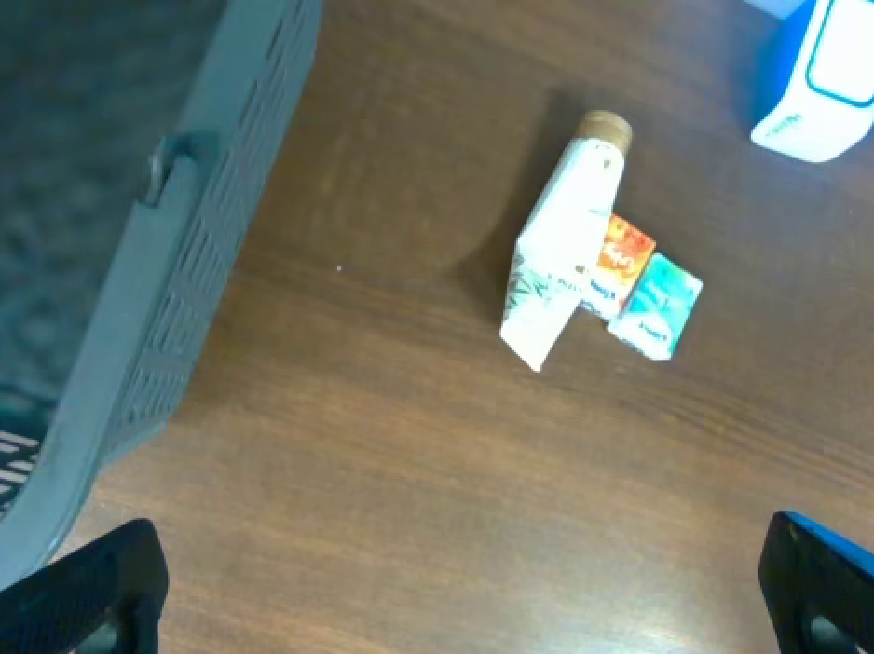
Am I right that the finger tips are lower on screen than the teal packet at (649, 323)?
yes
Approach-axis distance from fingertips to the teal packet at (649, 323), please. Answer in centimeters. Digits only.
37.3
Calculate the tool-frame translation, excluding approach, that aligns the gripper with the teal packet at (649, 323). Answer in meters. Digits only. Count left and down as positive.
-0.145, 0.133
